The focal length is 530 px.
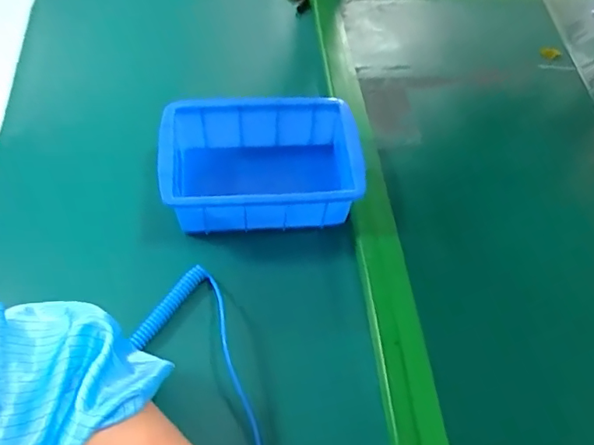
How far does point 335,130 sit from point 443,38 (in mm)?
182

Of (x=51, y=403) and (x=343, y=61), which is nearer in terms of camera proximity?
(x=51, y=403)

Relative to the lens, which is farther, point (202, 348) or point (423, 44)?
point (423, 44)

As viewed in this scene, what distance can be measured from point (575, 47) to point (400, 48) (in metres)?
0.190

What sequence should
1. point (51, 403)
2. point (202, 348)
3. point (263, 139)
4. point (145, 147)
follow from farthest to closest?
point (145, 147)
point (263, 139)
point (202, 348)
point (51, 403)

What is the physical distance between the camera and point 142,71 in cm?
69.9

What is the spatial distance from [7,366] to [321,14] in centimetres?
45.5

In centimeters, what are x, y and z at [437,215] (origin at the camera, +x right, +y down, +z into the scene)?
(12.2, -0.6, 45.9)

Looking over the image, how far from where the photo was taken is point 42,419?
236mm

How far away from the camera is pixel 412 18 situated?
0.519 m

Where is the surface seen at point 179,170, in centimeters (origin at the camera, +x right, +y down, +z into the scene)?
(-10.1, -4.5, 45.5)

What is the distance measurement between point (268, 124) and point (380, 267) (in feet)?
0.478

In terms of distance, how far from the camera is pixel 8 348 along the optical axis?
0.257 meters

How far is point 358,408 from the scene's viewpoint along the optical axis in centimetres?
38.6

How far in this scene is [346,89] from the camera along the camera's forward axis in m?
0.477

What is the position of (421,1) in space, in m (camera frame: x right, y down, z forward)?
(0.125, -0.223, 0.530)

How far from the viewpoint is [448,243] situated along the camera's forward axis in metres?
0.469

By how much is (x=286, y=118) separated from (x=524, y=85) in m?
0.293

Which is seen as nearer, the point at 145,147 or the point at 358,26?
the point at 358,26

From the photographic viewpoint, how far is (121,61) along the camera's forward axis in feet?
2.211

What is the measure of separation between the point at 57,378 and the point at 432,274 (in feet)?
1.077

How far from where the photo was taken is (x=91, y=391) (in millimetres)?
250

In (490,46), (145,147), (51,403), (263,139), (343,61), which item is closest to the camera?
(51,403)
